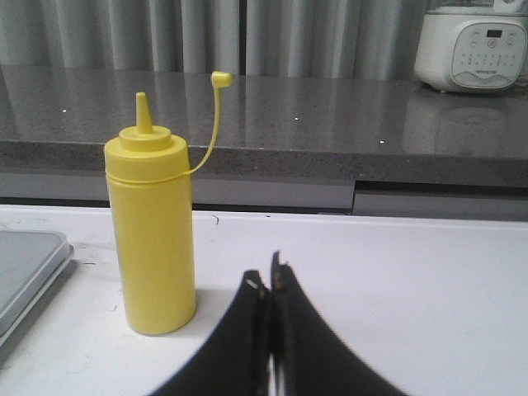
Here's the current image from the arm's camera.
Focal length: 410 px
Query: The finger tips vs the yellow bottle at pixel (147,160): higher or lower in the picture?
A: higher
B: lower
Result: B
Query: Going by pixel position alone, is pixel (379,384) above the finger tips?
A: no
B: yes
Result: A
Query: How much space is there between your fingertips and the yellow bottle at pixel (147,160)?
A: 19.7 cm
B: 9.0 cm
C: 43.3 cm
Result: A
